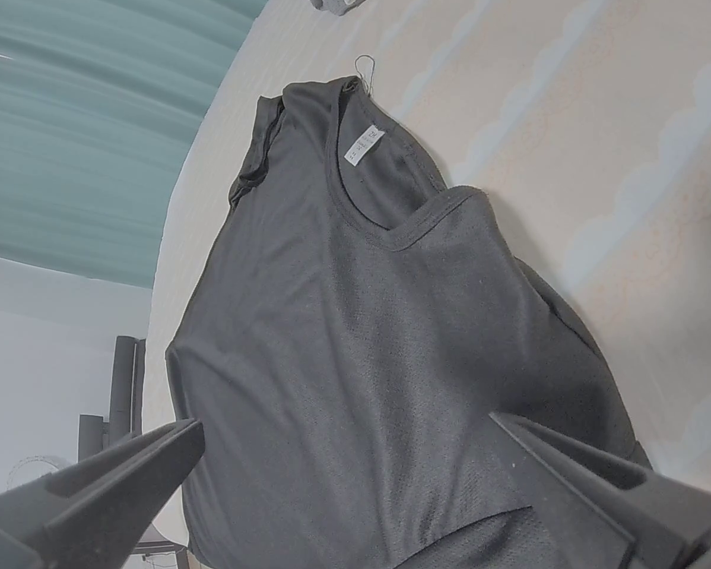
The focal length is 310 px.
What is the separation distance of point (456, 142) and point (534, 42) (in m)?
0.073

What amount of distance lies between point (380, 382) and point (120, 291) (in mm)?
2844

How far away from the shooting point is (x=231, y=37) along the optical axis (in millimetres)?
1119

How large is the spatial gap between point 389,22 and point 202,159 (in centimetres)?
76.5

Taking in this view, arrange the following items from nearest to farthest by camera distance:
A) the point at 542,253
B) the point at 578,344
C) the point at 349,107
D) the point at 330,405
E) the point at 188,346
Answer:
the point at 578,344
the point at 542,253
the point at 330,405
the point at 349,107
the point at 188,346

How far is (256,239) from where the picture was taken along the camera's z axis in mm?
335

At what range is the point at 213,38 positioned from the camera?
1092 millimetres

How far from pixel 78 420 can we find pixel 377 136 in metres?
2.617

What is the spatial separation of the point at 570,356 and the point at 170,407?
677 millimetres

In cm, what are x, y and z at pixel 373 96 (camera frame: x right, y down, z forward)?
(1.6, -15.0, 22.2)

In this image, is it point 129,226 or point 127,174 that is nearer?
point 127,174

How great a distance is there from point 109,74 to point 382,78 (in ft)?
5.495

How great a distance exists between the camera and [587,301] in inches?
3.99

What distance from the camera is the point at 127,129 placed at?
1277mm

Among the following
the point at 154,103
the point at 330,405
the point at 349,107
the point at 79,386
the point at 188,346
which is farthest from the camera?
the point at 79,386

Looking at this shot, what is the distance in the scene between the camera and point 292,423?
22.4 cm

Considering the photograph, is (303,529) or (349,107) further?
(349,107)

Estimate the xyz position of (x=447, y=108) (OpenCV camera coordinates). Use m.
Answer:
(0.057, -0.104, 0.166)

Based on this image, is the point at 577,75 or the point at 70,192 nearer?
the point at 577,75

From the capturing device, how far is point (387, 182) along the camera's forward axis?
18.6cm

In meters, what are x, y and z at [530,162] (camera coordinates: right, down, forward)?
(0.082, -0.055, 0.126)

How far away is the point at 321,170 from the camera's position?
0.819 feet

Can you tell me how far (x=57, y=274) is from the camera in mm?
1830
